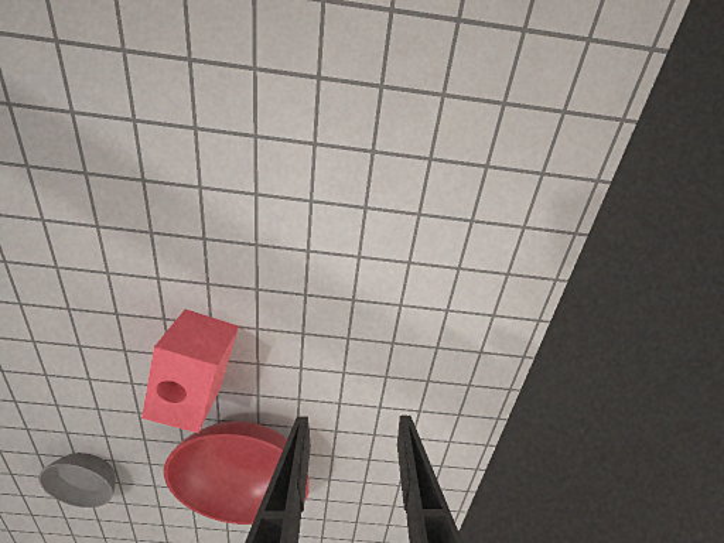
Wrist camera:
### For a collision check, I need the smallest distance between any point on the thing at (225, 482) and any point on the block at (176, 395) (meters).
0.012 metres.

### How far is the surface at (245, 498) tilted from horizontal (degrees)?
52°.

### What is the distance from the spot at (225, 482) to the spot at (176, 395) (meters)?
0.132 metres.

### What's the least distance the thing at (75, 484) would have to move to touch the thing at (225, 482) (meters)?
0.070 metres.

